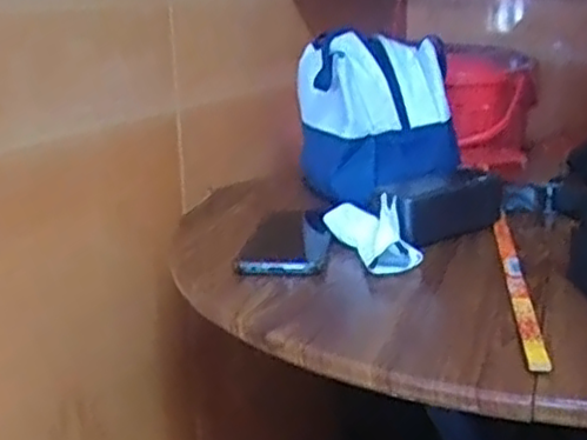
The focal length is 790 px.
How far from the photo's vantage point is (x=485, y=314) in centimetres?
60.3

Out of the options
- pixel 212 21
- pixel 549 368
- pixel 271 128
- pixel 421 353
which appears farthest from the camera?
pixel 271 128

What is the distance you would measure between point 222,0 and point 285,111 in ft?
0.74

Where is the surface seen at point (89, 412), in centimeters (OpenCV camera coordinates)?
(-21.9, 20.8, 86.9)

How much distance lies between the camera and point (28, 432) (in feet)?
2.57

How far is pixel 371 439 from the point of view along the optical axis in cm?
129.8

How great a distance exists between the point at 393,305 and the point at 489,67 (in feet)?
2.37

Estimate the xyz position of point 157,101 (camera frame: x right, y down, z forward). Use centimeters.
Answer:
(-16.5, -14.3, 97.0)

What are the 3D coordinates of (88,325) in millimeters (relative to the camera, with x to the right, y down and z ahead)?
(-218, 112, 859)

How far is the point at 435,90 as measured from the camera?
0.89 meters

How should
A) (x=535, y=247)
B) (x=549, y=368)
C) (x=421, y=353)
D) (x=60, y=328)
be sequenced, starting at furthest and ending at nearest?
(x=60, y=328) → (x=535, y=247) → (x=421, y=353) → (x=549, y=368)

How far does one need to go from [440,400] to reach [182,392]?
0.62 m

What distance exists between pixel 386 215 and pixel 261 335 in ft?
0.59

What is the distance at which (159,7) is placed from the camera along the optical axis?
944mm

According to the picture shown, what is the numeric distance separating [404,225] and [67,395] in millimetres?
395

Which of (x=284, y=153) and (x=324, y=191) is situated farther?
(x=284, y=153)

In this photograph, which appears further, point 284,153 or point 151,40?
point 284,153

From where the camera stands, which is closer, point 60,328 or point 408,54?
point 60,328

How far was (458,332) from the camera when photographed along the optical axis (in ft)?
1.94

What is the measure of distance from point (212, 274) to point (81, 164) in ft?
0.75

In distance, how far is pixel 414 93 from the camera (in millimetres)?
888

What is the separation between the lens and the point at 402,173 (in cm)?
90.6

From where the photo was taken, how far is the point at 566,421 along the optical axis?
46.4 cm
